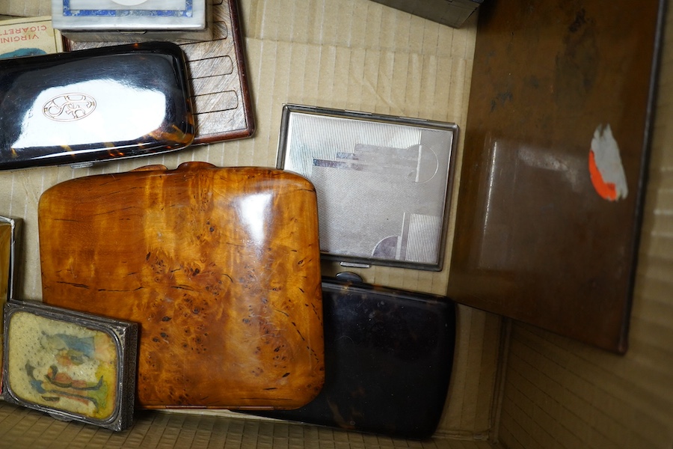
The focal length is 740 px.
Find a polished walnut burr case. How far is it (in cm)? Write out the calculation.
Position in the image: (196, 279)
Endpoints: (50, 189), (321, 355)
Size in the image = √((321 − 50)² + (355 − 189)²) = 318 px
Actual size ≈ 13.9 cm
Distance from the camera = focal length × actual size ÷ size in the image = 740 × 13.9 ÷ 318 = 32.3 cm
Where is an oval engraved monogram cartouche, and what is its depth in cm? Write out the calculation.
Position in the image: (69, 107)
Endpoints: (42, 111), (95, 103)
Size in the image = √((95 − 42)² + (111 − 103)²) = 54 px
Actual size ≈ 2.6 cm
Distance from the camera = focal length × actual size ÷ size in the image = 740 × 2.6 ÷ 54 = 35.6 cm
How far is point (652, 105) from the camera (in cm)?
24.5
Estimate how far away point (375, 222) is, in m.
0.384
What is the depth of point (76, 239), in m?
0.335
